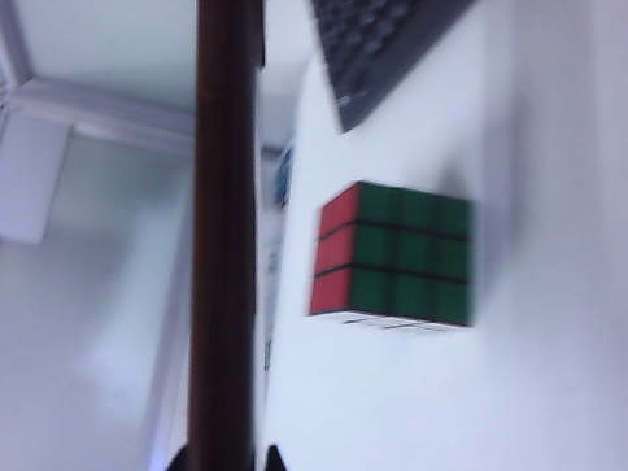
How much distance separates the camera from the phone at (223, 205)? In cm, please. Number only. 8.2
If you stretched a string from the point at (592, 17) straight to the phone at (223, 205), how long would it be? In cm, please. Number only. 19.2
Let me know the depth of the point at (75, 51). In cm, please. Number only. 73.6
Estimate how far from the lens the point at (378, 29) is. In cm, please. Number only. 37.4
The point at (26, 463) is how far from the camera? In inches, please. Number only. 28.2
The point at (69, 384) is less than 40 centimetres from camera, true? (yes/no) no
